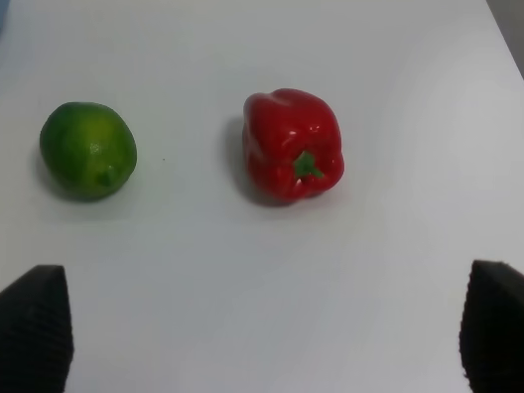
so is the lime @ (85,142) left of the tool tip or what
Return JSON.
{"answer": true}
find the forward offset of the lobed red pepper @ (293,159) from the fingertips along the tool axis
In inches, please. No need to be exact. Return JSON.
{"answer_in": 11}
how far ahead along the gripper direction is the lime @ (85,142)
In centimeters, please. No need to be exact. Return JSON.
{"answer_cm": 29}
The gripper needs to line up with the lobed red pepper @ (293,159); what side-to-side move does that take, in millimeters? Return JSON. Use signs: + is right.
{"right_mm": 24}
